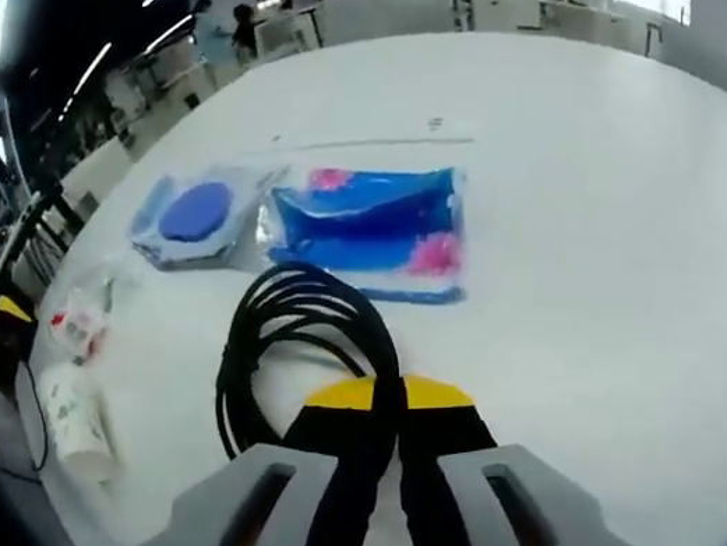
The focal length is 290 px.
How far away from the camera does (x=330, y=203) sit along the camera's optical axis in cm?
19.3

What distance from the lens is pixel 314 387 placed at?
149mm

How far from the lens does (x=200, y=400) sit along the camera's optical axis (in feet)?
0.515

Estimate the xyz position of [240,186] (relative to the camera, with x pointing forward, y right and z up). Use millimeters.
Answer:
(260, -120, 81)

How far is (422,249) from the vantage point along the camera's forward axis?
0.581 feet

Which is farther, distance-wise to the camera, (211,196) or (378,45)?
(378,45)

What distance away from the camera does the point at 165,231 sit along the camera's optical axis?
26.4 cm

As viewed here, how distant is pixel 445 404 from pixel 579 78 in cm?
50.0

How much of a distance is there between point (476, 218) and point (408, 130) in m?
0.141

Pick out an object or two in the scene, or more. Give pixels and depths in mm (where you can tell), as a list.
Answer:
- blue packets [367, 228]: 187 mm
- coiled black cable [293, 337]

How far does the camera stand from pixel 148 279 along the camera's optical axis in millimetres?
242

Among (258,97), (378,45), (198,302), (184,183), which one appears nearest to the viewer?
(198,302)

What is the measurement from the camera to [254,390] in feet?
0.508

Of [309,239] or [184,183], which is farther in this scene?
[184,183]

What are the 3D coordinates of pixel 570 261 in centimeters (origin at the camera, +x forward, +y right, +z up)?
(14.9, 12.6, 0.4)

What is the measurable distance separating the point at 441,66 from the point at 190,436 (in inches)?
21.93

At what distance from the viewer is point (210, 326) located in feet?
0.623

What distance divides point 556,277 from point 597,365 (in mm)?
59
